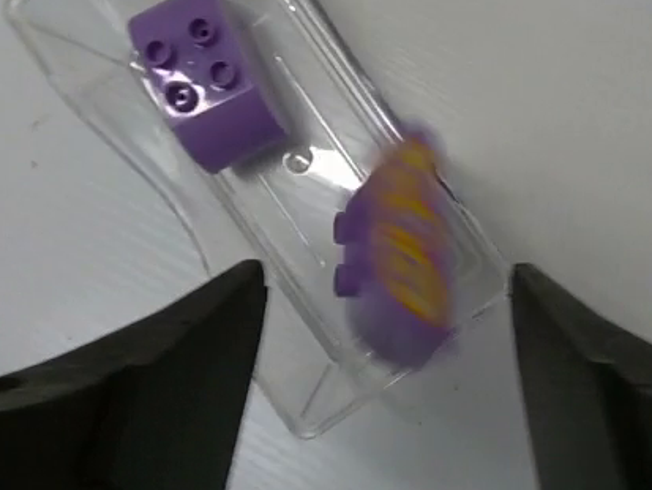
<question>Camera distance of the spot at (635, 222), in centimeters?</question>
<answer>Roughly 22.7 centimeters.</answer>
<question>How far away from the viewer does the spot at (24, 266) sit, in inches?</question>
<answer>Roughly 10.6 inches.</answer>
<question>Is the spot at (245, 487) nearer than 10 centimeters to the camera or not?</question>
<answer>No.</answer>
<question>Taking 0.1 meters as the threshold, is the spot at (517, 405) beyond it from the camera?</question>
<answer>Yes.</answer>
